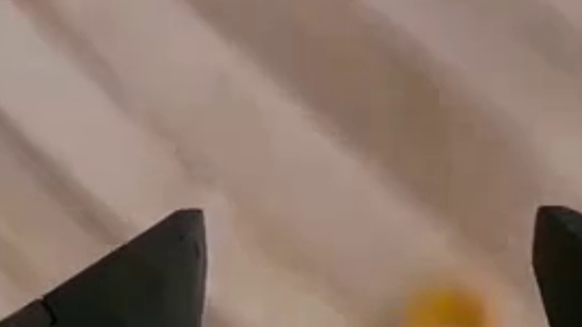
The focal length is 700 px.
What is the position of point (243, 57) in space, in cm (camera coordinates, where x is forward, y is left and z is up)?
(26.5, 1.8, 4.0)

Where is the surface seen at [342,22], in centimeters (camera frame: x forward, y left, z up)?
(25.2, -1.9, 5.1)

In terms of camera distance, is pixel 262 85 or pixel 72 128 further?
pixel 72 128

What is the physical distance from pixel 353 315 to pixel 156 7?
0.141 m

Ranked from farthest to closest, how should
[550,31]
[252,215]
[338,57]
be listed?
[252,215], [338,57], [550,31]

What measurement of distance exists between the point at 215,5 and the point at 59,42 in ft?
0.228

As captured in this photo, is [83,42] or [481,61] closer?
[481,61]

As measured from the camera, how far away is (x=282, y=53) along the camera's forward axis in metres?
0.261

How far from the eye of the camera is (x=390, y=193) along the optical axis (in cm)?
26.1

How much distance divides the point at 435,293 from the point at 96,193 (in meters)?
0.143

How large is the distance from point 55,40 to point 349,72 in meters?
0.122

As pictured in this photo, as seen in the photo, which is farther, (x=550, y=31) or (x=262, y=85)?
(x=262, y=85)

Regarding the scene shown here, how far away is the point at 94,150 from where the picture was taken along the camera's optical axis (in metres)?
0.291

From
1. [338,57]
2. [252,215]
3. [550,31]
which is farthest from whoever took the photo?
[252,215]

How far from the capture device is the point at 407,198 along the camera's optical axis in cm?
26.0

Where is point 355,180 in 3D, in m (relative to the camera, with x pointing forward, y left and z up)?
(0.264, -0.025, -0.006)

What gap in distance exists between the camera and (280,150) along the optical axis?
0.269 m

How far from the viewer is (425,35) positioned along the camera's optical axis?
0.245m

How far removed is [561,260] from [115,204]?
0.741ft

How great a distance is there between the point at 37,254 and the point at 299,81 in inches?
5.54

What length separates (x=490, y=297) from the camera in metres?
0.260

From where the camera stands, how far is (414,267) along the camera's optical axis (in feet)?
0.871

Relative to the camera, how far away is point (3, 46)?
0.293 metres
